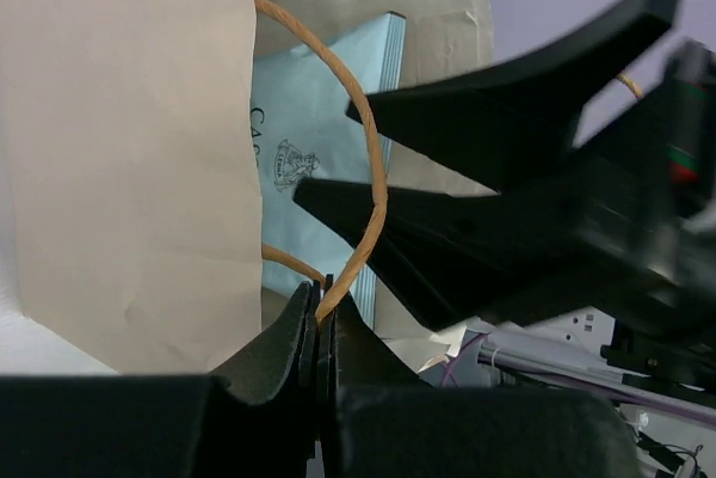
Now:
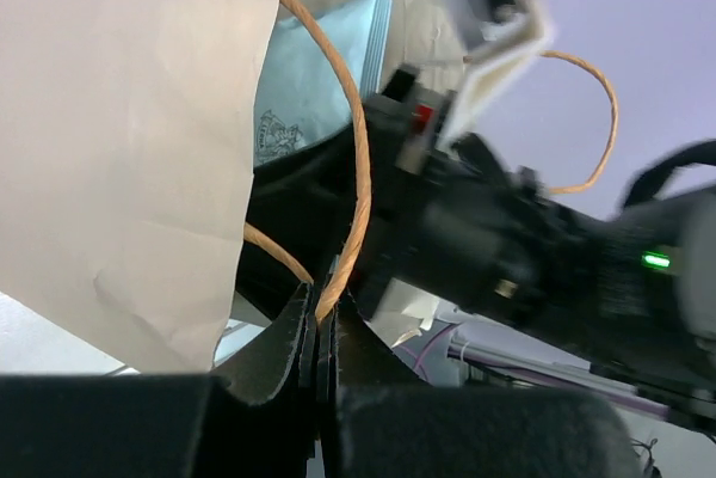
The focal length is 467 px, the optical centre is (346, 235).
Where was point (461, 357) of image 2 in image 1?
[492, 363]
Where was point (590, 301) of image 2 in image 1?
moved
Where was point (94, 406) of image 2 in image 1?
on the gripper
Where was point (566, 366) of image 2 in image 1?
[601, 371]
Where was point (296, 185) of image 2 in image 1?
moved
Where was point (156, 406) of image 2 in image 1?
on the gripper
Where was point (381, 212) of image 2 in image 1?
moved
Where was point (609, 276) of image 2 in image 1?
moved
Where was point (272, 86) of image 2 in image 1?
[288, 115]
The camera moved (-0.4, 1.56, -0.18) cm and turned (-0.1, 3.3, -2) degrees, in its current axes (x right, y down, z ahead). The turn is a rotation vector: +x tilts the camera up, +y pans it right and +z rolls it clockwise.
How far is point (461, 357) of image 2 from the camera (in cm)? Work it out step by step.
In image 1: (492, 363)
Lens distortion: small
Without the rotation = (492, 363) rotated by (0.1, -3.3, 2) degrees = (458, 365)
Disparity in y = 365 - 357 = 8 px, too small to triangulate
Depth by eye ≈ 98.2 cm
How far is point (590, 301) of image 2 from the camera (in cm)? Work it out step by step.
In image 1: it moved, so can't triangulate
Depth by eye ≈ 16.1 cm
